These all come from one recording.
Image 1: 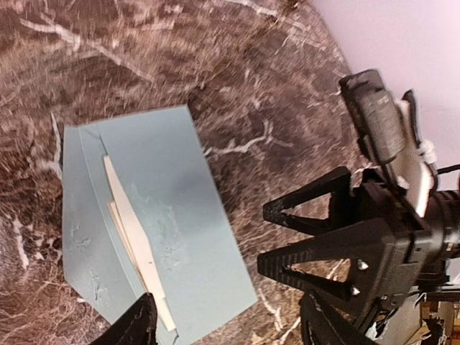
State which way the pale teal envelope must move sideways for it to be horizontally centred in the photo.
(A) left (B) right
B
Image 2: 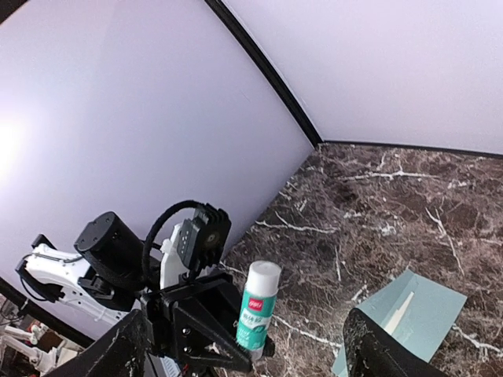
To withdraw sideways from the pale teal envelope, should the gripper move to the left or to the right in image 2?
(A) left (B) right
A
